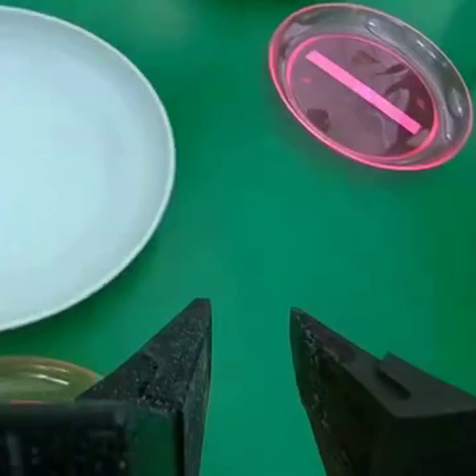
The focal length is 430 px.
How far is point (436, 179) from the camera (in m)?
0.295
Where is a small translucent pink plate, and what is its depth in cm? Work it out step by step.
Pixel: (369, 85)
Opposite edges: (280, 27), (460, 147)
Size in the image = √((460 − 280)² + (147 − 27)²) = 216 px
Real size ≈ 15.6 cm
Depth = focal length × real size / size in the image = 430 × 15.6 / 216 = 31.1 cm
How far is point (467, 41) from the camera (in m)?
0.367
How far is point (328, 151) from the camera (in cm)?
28.8
